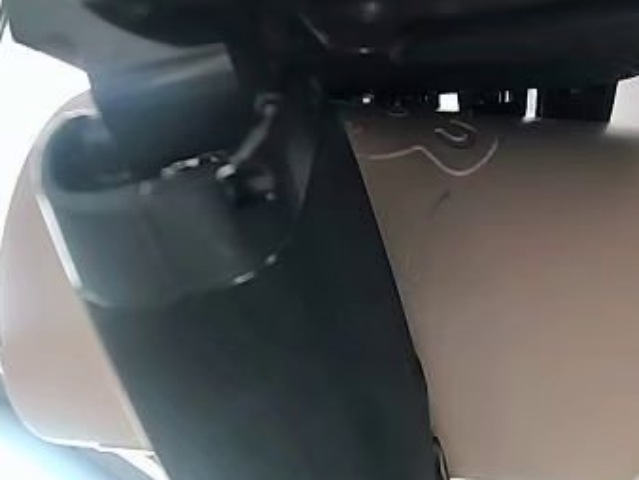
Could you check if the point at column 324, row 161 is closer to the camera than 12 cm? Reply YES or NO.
YES
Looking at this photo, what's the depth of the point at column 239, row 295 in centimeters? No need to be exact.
~6 cm
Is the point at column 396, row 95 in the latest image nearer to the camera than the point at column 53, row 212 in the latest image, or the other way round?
the point at column 53, row 212 in the latest image
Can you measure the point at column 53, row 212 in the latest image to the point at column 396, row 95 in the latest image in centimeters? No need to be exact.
~5 cm
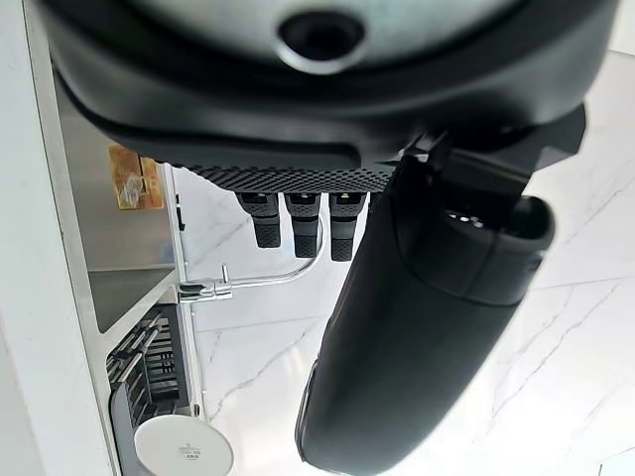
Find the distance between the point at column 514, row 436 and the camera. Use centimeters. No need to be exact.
~97 cm
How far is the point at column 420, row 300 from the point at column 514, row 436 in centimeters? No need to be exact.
~121 cm
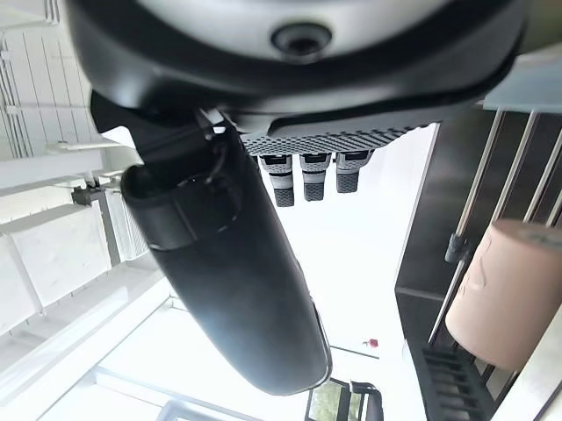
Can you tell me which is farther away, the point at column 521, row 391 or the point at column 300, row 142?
the point at column 521, row 391
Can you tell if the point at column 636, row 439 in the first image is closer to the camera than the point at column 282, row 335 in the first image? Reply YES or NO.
NO
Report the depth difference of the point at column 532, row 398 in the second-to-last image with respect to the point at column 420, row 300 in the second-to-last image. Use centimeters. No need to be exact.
~89 cm
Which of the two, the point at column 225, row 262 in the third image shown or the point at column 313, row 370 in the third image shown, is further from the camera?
the point at column 313, row 370 in the third image shown
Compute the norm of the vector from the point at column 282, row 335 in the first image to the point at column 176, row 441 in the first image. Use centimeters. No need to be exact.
~2 cm
